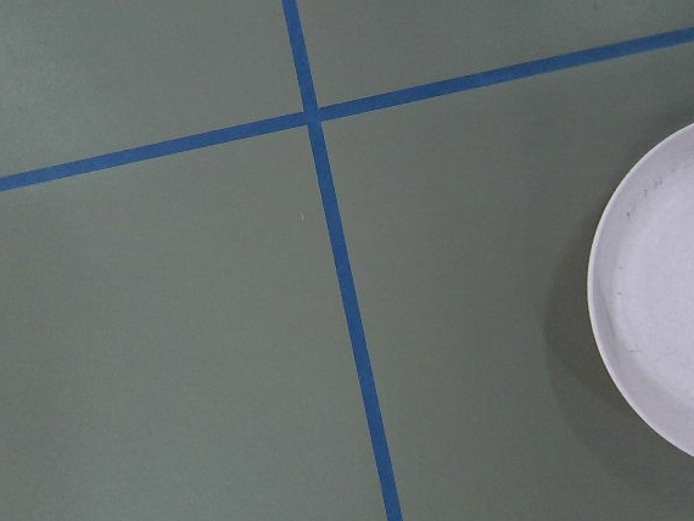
Please report the distance between the lens and the spot at pixel [582, 199]. Answer: 38.1cm
Please report the distance between the lens and the spot at pixel [537, 379]. Answer: 38.0cm
Please report the distance between the lens and the spot at pixel [37, 122]. Answer: 39.7cm
Please report the distance between the lens and the spot at pixel [382, 487]. Answer: 38.2cm
